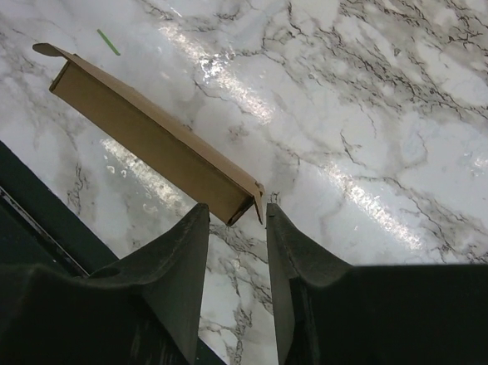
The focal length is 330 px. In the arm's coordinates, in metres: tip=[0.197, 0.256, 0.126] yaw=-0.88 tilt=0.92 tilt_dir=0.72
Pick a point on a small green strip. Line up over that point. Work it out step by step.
Small green strip: pixel (99, 31)
Spot straight below the gripper: (240, 206)
Gap right in the picture ≈ -0.122 m
Gap up in the picture ≈ 0.140 m
Picture right, in the arm's axes = (cos(yaw), sin(yaw)) = (cos(-0.88), sin(-0.88)) = (0.637, -0.771)
Picture up, in the arm's axes = (-sin(yaw), cos(yaw)) = (0.771, 0.637)
Move = gap right × picture right + gap up × picture up = -0.122 × (0.637, -0.771) + 0.140 × (0.771, 0.637) = (0.030, 0.183) m
Target = tip + move = (0.197, 0.256) + (0.030, 0.183) = (0.227, 0.439) m
Length of the move = √(0.030² + 0.183²) = 0.185 m
Lined up before moving (within 0.02 m)? 0.185 ≥ 0.02, so no
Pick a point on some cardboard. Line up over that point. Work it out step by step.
Cardboard: pixel (113, 105)
Spot straight below the gripper: (240, 206)
Gap right in the picture ≈ -0.068 m
Gap up in the picture ≈ 0.055 m
Picture right, in the arm's axes = (cos(yaw), sin(yaw)) = (cos(-0.88), sin(-0.88)) = (0.637, -0.771)
Picture up, in the arm's axes = (-sin(yaw), cos(yaw)) = (0.771, 0.637)
Move = gap right × picture right + gap up × picture up = -0.068 × (0.637, -0.771) + 0.055 × (0.771, 0.637) = (-0.001, 0.087) m
Target = tip + move = (0.197, 0.256) + (-0.001, 0.087) = (0.196, 0.343) m
Length of the move = √((-0.001)² + 0.087²) = 0.087 m
Lined up before moving (within 0.02 m)? 0.087 ≥ 0.02, so no
